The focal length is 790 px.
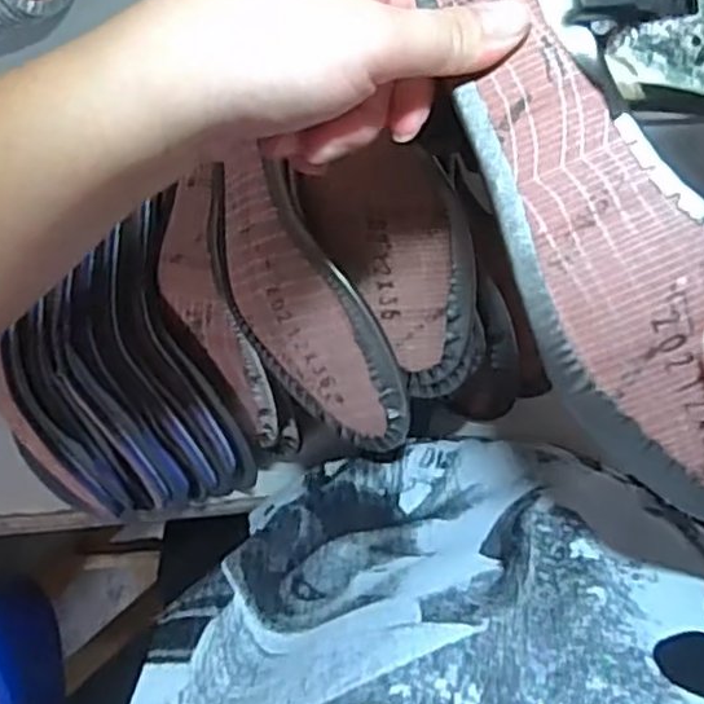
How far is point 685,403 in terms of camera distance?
0.24 m

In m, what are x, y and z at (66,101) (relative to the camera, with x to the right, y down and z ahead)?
(-0.072, -0.065, 0.199)

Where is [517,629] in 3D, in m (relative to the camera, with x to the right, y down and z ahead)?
(0.054, 0.084, 0.271)

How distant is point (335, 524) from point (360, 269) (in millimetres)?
111

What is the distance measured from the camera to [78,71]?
0.20m

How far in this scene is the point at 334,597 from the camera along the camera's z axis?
0.32 metres

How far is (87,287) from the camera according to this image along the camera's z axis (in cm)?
45.6

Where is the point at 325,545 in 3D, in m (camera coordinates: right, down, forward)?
(-0.009, 0.074, 0.348)

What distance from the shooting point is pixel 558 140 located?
0.783ft

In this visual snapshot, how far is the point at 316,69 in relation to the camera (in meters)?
0.21

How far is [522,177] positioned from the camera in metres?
0.24

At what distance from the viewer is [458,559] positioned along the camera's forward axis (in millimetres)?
309

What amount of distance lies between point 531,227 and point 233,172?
0.19 meters

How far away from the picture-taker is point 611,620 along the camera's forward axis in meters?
0.27

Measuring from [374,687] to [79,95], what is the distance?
0.18 meters
